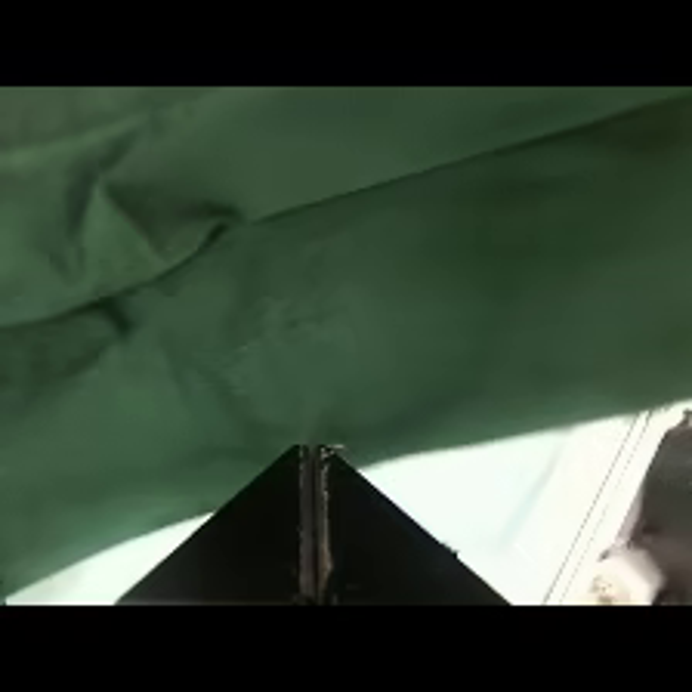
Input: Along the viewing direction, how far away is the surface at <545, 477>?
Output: The camera is 43.2cm from the surface at <545, 477>.
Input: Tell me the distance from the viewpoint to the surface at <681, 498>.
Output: About 54.8cm.
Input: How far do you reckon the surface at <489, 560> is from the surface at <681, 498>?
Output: Around 22.7cm.
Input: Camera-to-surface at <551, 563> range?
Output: I'd estimate 44.6cm.
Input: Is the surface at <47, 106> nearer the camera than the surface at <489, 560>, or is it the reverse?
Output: It's the surface at <47, 106>.
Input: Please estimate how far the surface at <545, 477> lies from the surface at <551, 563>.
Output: That's roughly 5.7cm.
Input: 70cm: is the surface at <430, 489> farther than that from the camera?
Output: no
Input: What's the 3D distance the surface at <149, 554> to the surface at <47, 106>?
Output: Around 15.3cm.
